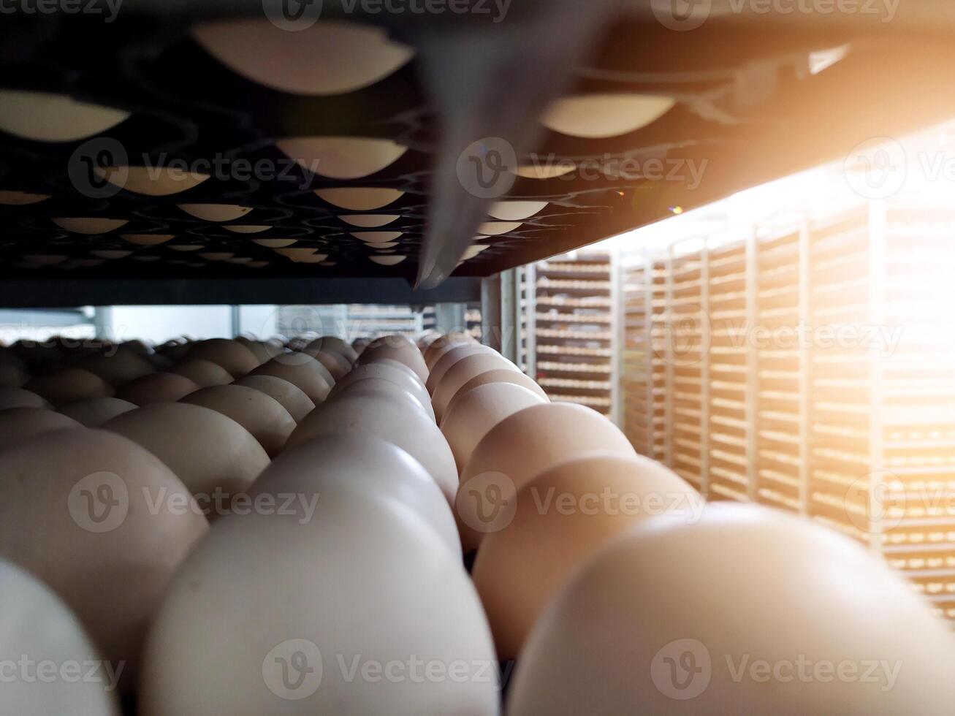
Would the metal bar near (877, 376) make it through a 0.048 metres-wide passage?
yes
Based on this photo, what's the distance between the metal bar near (877, 376) and the metal rack near (575, 329) in metres?
Estimated: 1.55 metres.
How far is the metal bar near (877, 376) from me, looking through this camera in metres?
2.29 metres.
Need depth of the metal rack near (575, 329) from the camera. I need it in metres.
It's 3.74 metres away.
